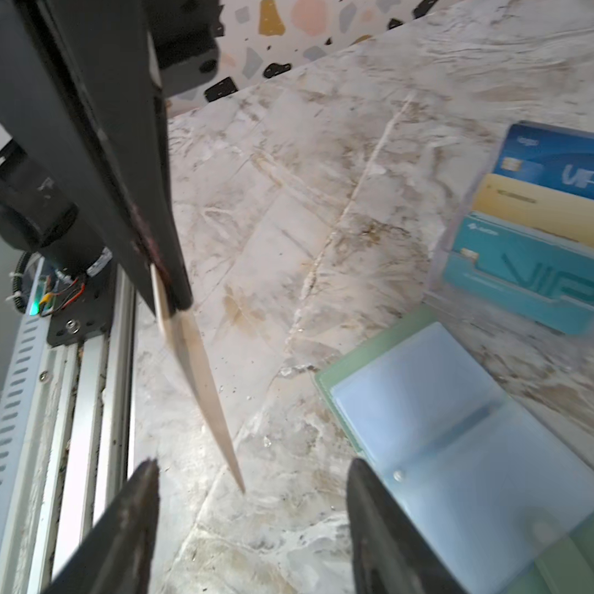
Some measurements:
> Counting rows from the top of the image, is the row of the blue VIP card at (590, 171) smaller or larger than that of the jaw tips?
The row number is smaller for the blue VIP card at (590, 171).
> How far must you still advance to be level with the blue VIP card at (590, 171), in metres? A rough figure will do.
Estimated 0.19 m.
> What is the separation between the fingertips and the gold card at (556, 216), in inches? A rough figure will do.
My estimate: 10 in.
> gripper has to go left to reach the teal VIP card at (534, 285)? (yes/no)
No.
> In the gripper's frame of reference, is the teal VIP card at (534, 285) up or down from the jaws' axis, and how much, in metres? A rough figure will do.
Shift 0.04 m down.
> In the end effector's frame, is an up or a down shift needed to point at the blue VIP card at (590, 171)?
The gripper should go up.
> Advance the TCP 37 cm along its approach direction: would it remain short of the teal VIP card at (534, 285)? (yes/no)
No.
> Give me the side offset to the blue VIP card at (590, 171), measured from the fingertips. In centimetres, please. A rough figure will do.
Maybe 23 cm right.
